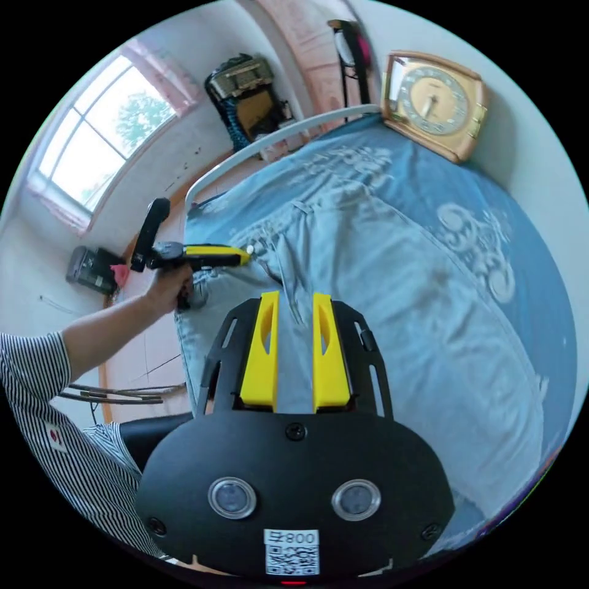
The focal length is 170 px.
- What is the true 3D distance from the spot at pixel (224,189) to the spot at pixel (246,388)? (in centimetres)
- 206.2 cm
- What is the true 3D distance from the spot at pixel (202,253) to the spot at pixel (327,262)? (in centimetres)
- 21.2 cm
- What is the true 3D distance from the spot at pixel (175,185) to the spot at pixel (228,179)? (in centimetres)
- 107.3 cm
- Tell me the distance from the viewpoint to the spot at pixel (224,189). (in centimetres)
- 154.3 cm
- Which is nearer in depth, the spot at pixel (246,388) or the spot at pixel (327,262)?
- the spot at pixel (246,388)
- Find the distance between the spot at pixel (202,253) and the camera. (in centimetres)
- 26.1 cm
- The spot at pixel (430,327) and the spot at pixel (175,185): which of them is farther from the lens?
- the spot at pixel (175,185)
